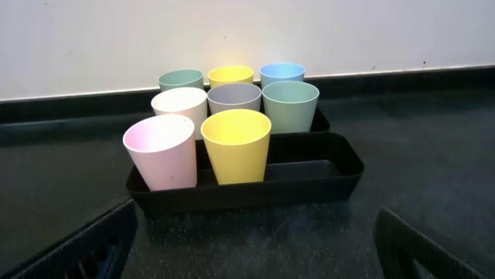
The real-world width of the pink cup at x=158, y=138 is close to 6 cm.
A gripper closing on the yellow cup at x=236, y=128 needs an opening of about 6 cm.
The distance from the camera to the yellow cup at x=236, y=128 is 30 cm.
